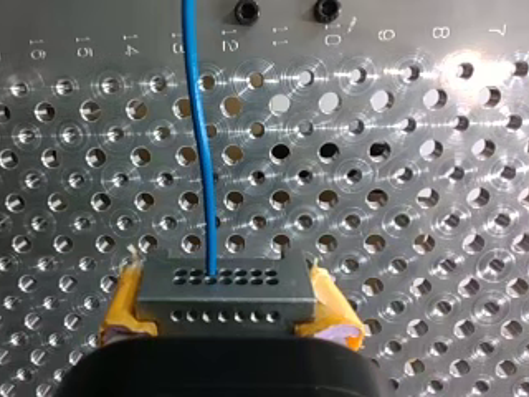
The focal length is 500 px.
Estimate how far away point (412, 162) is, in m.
0.204
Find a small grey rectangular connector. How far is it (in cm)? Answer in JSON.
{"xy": [252, 301], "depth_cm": 11.2}
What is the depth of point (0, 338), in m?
0.250
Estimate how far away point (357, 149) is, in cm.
20.5
